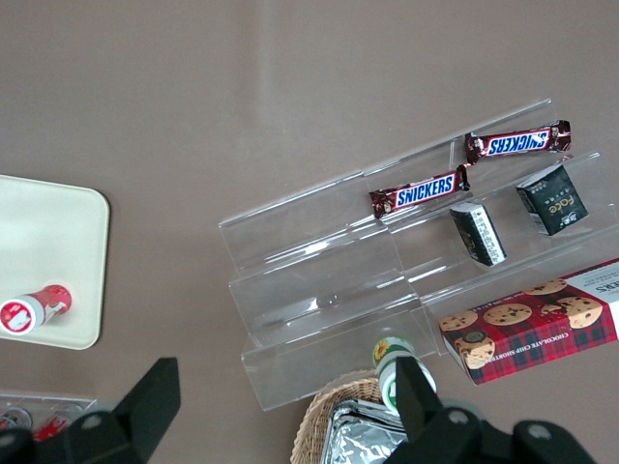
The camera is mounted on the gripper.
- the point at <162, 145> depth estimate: 57.4 cm.
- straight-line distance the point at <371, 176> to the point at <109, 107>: 39.9 cm.
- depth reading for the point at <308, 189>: 57.7 cm.
